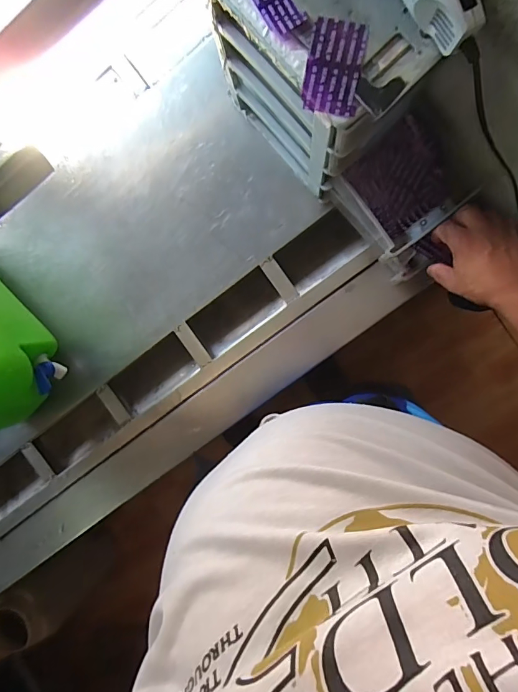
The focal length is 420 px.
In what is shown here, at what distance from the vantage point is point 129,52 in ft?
2.153

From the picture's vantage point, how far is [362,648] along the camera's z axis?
164 millimetres

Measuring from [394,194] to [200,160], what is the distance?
0.993ft

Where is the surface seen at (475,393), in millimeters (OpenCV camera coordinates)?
(612, 135, 1178)

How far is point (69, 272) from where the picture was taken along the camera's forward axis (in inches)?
27.13

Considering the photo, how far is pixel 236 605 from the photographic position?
236 millimetres

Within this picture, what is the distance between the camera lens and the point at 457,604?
158 millimetres

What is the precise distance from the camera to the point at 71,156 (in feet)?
2.229

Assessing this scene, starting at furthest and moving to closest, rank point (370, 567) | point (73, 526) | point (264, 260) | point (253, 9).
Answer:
point (73, 526) > point (264, 260) > point (253, 9) > point (370, 567)

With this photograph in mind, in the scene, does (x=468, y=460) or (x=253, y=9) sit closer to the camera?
(x=468, y=460)

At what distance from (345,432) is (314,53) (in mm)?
340

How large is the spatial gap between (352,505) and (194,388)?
448 mm

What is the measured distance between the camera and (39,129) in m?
0.699

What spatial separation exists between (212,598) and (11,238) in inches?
26.56

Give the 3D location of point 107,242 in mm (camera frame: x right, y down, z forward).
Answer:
(-246, -168, 675)

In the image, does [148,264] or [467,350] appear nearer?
[148,264]

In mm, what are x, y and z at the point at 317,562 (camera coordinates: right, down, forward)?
(32, 117, 225)

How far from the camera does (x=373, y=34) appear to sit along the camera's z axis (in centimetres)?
37.4

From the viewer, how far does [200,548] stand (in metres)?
0.285

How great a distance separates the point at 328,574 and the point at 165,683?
12.1 cm

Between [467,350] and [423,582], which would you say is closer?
[423,582]

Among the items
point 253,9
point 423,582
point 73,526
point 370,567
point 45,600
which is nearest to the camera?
point 423,582

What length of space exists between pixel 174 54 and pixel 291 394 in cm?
85.9
